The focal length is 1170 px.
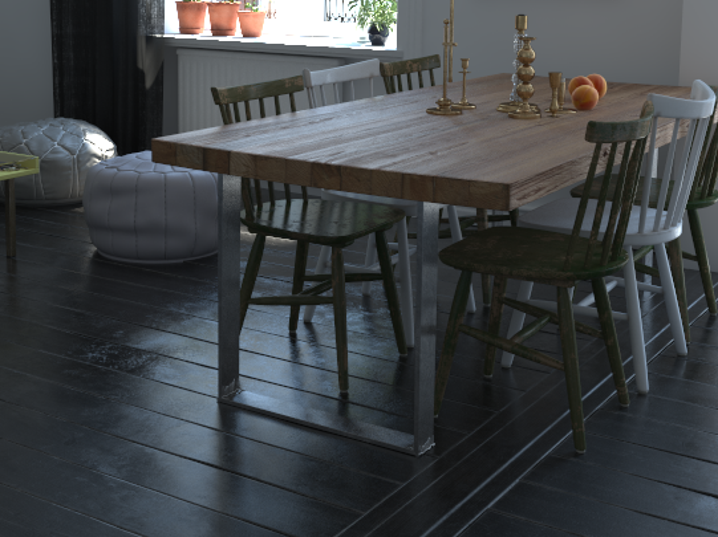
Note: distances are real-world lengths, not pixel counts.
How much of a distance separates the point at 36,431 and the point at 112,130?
3434 millimetres

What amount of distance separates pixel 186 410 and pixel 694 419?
1.34 m

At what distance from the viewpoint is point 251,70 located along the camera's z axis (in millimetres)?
5797

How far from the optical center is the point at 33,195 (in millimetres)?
5435

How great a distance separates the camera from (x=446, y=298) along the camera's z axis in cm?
418

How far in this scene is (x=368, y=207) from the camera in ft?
11.7

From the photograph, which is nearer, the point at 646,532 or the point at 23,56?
the point at 646,532

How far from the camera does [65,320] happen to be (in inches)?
152

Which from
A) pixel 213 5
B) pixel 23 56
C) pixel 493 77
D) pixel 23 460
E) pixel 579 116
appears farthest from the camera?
pixel 23 56

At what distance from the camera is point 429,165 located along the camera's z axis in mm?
2744

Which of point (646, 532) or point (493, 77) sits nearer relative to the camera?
point (646, 532)

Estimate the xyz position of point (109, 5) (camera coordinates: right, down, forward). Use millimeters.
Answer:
(-1317, -1380, 6005)

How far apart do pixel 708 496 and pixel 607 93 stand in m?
1.87

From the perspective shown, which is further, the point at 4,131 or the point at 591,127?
the point at 4,131

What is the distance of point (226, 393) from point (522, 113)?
4.00 ft

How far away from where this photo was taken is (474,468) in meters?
2.85

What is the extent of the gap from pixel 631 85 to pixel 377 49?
51.2 inches

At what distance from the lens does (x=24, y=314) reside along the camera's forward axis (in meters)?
3.91

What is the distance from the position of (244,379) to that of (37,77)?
149 inches

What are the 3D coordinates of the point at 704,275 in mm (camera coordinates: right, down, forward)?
(1161, 16, 4027)

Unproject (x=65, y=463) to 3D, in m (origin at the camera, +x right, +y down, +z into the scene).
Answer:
(-0.70, 0.46, 2.83)

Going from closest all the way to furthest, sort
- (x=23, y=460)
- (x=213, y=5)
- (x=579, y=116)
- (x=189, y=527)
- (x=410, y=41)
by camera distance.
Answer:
(x=189, y=527), (x=23, y=460), (x=579, y=116), (x=410, y=41), (x=213, y=5)

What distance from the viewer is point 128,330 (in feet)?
12.4
